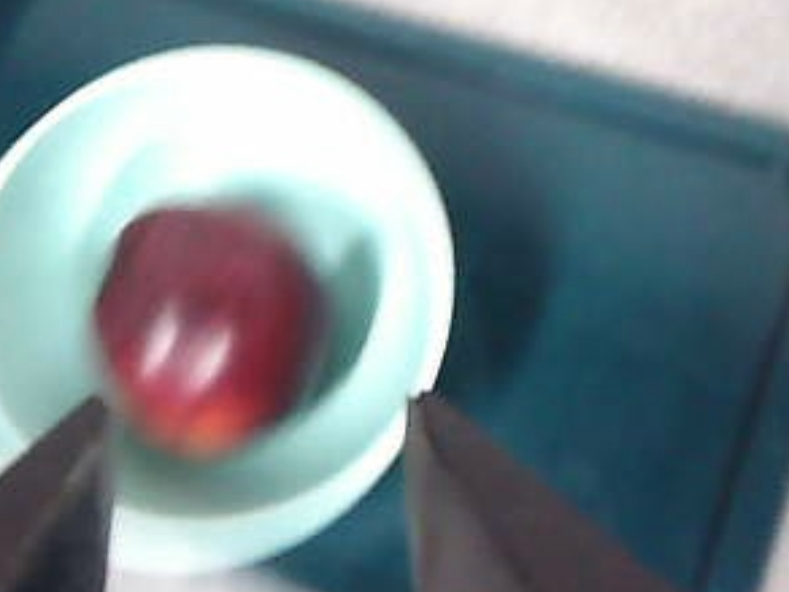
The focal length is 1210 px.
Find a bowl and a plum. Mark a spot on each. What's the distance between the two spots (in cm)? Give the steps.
Bowl: at (193, 125), depth ~ 32.2 cm
Plum: at (212, 314), depth ~ 28.0 cm
Difference across the image ~ 4.5 cm
Depth difference = 32.2 - 28.0 = 4.2 cm
Straight-line distance = sqrt(difference across the image**2 + depth difference**2) = sqrt(4.5**2 + 4.2**2) = 6.2 cm
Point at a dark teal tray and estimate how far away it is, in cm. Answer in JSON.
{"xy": [655, 247], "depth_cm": 32.0}
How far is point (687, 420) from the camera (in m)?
0.304
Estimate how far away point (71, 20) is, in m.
0.380
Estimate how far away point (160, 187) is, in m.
0.332
